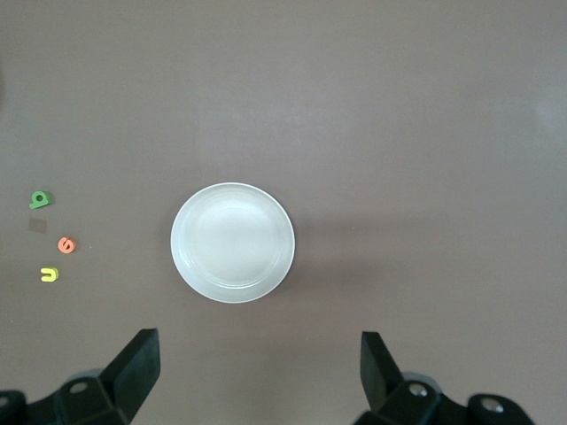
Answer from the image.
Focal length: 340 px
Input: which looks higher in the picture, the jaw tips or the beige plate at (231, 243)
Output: The beige plate at (231, 243)
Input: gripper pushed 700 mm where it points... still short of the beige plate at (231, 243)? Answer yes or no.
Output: No
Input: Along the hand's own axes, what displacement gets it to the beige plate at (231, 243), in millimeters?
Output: Left: 75 mm; down: 35 mm; forward: 404 mm
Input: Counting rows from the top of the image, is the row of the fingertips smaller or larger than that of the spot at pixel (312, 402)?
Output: Smaller
